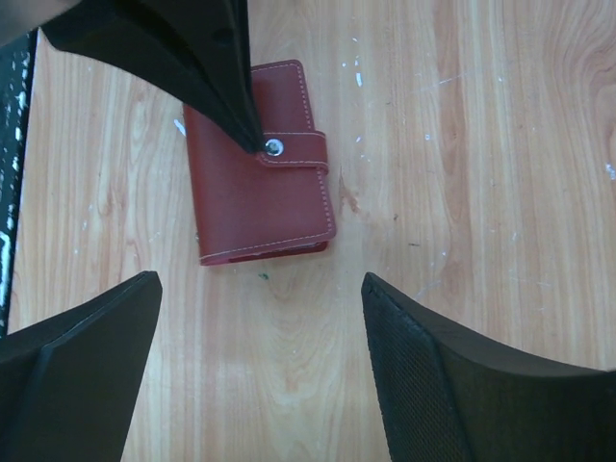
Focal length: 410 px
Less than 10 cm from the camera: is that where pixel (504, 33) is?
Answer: No
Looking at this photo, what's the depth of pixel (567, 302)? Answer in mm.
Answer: 239 mm
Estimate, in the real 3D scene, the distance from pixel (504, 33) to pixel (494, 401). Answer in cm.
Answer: 26.3 cm
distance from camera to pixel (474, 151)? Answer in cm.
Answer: 25.0 cm
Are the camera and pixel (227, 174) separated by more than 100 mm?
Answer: Yes
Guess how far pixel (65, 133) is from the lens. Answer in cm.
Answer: 25.0 cm
